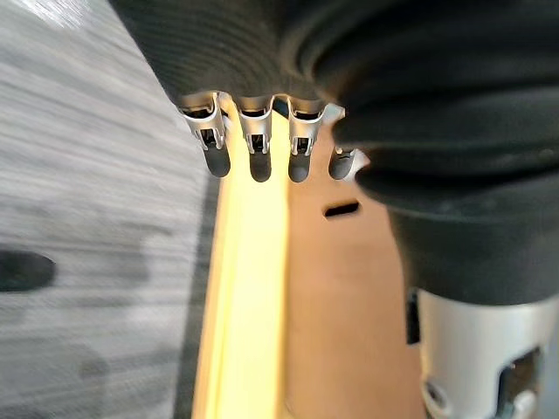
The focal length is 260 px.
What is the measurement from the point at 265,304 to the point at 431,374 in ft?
1.592

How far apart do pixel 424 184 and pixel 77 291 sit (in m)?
0.620

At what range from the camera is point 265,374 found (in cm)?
51.3

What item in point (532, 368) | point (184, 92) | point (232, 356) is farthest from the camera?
point (232, 356)

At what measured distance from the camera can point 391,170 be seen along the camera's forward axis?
6.3 centimetres

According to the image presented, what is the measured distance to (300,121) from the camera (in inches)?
5.00

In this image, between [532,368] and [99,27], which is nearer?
[532,368]

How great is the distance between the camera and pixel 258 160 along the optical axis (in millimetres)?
177

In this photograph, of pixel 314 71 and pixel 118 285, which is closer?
pixel 314 71

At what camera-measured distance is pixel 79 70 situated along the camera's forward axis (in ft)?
1.770

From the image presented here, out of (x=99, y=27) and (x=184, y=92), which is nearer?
(x=184, y=92)

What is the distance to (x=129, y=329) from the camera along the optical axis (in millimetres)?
538

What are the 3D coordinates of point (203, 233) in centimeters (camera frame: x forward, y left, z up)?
(68.3, 21.8, -3.8)

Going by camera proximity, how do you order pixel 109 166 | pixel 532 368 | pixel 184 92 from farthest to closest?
pixel 109 166 > pixel 184 92 > pixel 532 368

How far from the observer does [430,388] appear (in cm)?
7.7

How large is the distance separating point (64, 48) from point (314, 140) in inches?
26.60

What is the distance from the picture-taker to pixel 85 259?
504 mm

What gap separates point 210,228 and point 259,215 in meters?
0.206

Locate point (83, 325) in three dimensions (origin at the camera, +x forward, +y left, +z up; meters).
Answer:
(0.488, 0.380, -0.197)

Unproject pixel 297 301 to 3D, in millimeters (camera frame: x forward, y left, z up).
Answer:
(551, -21, -173)

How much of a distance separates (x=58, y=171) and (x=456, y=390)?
653 mm

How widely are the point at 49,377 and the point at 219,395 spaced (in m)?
0.295

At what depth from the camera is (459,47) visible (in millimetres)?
44
